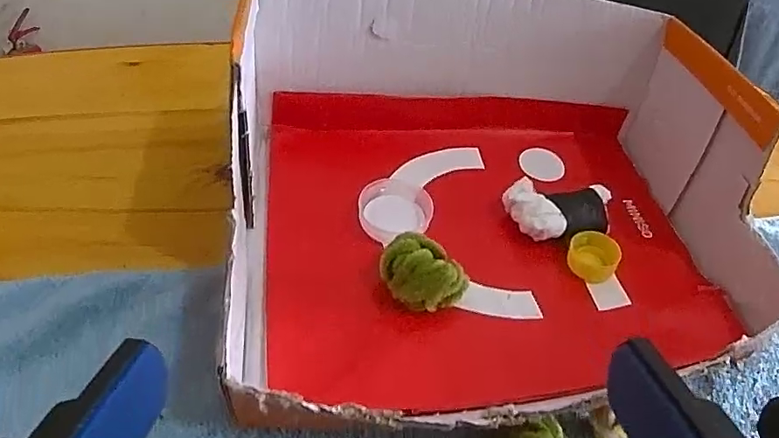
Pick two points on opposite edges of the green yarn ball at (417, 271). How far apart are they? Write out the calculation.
Real span ≈ 4.1 cm
Endpoints: (390, 242), (449, 306)
Apparent span = √((449 − 390)² + (306 − 242)²) = 87 px
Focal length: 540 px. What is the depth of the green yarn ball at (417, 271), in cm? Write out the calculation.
Depth = focal length × real span / apparent span = 540 × 4.1 / 87 = 25.4 cm
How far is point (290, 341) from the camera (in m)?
0.23
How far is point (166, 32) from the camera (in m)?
1.26
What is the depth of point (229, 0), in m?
1.25
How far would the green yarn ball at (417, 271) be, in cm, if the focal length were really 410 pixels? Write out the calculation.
Depth = focal length × real span / apparent span = 410 × 4.1 / 87 = 19.3 cm
